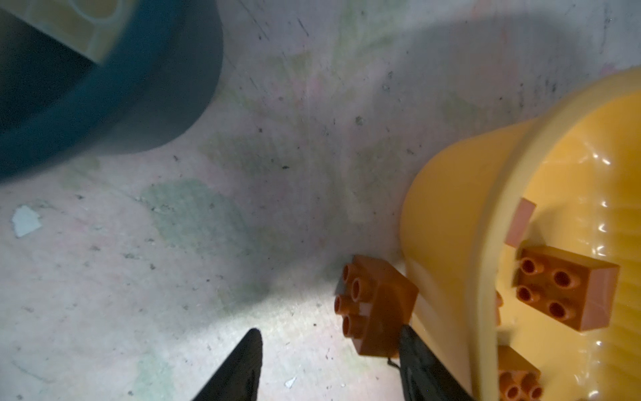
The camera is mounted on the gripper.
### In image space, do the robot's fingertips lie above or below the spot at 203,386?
above

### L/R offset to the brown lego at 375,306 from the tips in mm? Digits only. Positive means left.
-21

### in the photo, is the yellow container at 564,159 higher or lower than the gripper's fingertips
higher

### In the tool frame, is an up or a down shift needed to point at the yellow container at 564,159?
up

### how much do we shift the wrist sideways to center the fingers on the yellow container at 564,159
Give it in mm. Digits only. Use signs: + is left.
-143

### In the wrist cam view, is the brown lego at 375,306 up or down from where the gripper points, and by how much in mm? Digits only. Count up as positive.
+13

